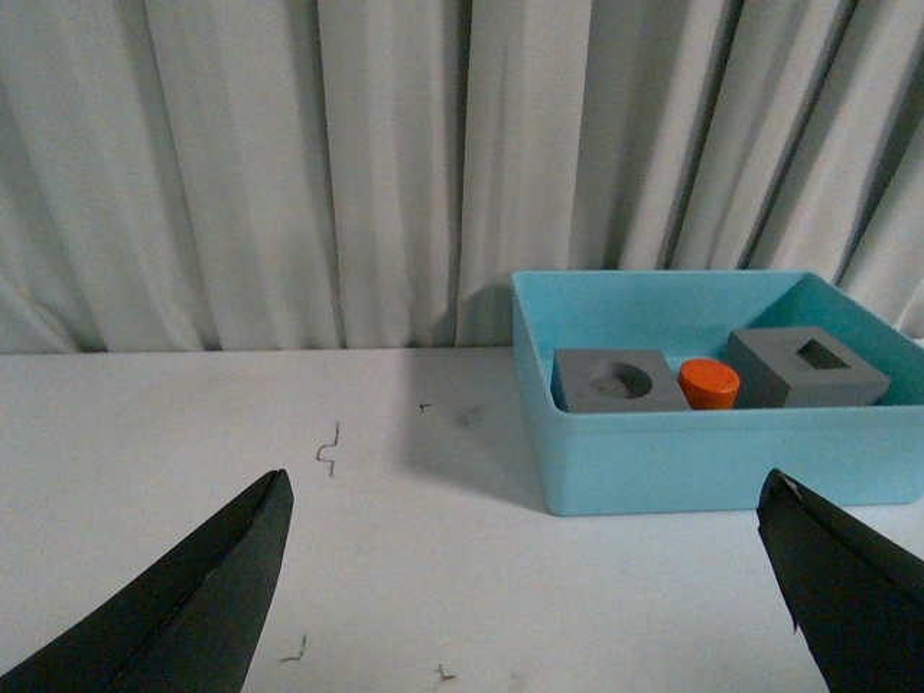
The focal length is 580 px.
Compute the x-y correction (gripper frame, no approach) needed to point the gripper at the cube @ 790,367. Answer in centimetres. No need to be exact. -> To center the cube @ 790,367 on the tool axis, the gripper moves 26 centimetres to the right and 17 centimetres down.
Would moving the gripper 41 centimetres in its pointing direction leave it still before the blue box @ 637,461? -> No
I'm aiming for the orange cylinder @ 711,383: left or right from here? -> Confirmed: right.
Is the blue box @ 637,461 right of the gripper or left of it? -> Easy: right.
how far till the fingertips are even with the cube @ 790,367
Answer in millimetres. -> 322 millimetres.
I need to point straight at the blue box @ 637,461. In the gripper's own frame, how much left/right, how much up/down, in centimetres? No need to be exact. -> The alignment correction needed for the blue box @ 637,461 in gripper coordinates is 11 centimetres to the right and 19 centimetres down.
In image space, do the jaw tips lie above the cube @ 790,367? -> No.
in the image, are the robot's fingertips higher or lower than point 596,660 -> In the image, the robot's fingertips appear higher than point 596,660.
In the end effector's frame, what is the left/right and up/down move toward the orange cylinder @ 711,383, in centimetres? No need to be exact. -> In the gripper frame, pointing the fingers straight at the orange cylinder @ 711,383 calls for a shift of 19 centimetres to the right and 18 centimetres down.
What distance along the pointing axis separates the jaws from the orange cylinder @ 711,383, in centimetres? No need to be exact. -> About 31 centimetres along the axis.
